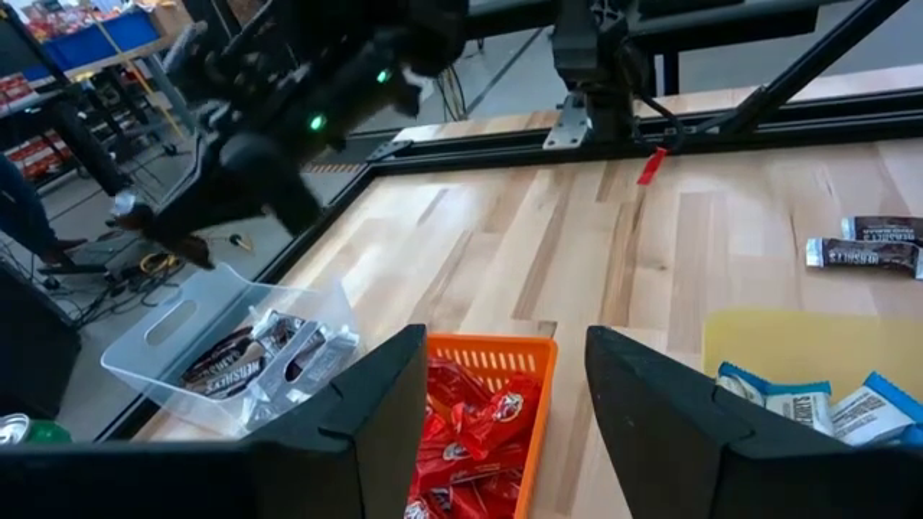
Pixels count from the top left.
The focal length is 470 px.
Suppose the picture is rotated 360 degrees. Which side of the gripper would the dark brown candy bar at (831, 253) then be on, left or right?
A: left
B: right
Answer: B
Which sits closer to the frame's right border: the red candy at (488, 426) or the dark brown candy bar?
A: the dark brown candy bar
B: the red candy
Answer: A
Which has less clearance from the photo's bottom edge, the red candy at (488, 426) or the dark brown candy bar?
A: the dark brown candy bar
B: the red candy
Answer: B
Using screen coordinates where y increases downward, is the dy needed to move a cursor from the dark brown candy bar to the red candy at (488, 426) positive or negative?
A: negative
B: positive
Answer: B
